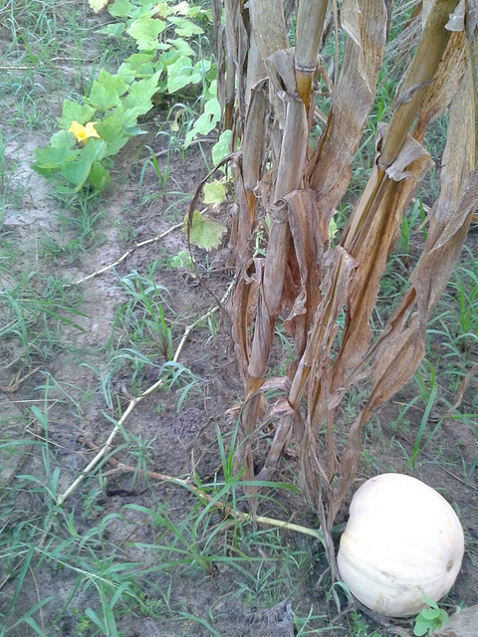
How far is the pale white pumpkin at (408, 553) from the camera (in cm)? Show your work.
Endpoints: (400, 473), (400, 617)
Real size ≈ 32.0 cm
Apparent size = 617 - 473 = 144 px
Focal length ≈ 570 px
Depth = focal length · real size / apparent size = 570 · 32.0 / 144 = 126.7 cm
